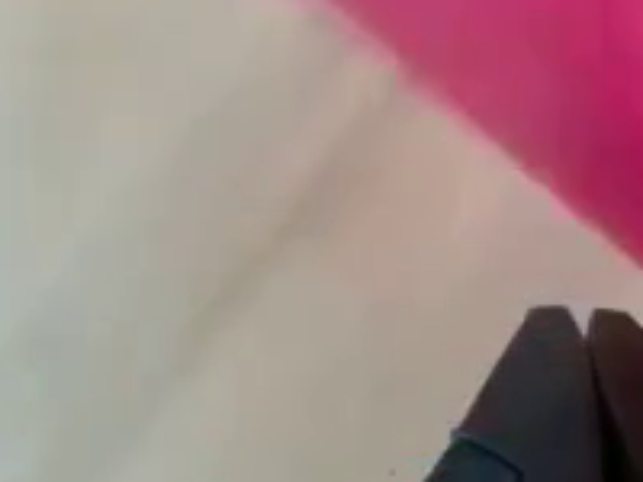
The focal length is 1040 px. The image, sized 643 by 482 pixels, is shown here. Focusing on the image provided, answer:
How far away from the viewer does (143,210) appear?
0.174 meters

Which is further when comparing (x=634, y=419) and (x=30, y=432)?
(x=30, y=432)

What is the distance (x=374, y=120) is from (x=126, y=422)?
62mm

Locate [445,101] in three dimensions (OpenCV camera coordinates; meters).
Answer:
(0.021, -0.023, 0.172)

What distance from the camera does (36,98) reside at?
176mm

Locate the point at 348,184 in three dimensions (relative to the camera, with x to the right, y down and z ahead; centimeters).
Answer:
(0.5, -0.9, 17.2)

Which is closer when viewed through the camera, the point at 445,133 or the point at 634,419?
the point at 634,419

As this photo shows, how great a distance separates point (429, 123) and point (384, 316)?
33mm

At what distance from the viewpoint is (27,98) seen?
176 millimetres

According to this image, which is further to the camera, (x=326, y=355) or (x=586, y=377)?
(x=326, y=355)

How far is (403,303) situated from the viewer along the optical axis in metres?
0.170

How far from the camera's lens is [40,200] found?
0.175 m

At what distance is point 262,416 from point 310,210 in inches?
1.32

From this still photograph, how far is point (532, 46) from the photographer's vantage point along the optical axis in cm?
17.1

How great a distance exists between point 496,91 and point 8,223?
8.1 centimetres

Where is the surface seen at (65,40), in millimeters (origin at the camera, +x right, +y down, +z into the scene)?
(-40, -33, 177)

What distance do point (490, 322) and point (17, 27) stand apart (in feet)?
0.296

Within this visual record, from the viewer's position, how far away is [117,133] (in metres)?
0.175

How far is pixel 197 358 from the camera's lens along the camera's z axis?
0.171 m

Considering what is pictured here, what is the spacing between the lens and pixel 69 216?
0.571 feet

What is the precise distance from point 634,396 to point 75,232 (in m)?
0.113
